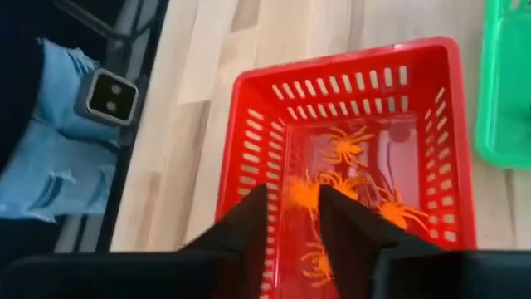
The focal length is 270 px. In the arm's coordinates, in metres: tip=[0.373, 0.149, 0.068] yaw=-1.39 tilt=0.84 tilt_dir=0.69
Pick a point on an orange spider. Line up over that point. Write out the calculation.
Orange spider: at (306, 193)
Going straight down, the gripper lands at: (341, 212)
Gap right in the picture ≈ -0.022 m
Gap up in the picture ≈ 0.014 m
Picture right, in the arm's axes = (cos(yaw), sin(yaw)) = (cos(-1.39), sin(-1.39)) = (0.180, -0.984)
Picture up, in the arm's axes = (-sin(yaw), cos(yaw)) = (0.984, 0.180)
Move = gap right * picture right + gap up * picture up = -0.022 * (0.180, -0.984) + 0.014 * (0.984, 0.180) = (0.010, 0.024) m
Target = tip + move = (0.373, 0.149) + (0.010, 0.024) = (0.383, 0.173) m
Length of the move = sqrt(0.010^2 + 0.024^2) = 0.026 m
Lined up already (within 0.02 m)? 0.026 >= 0.02, so no
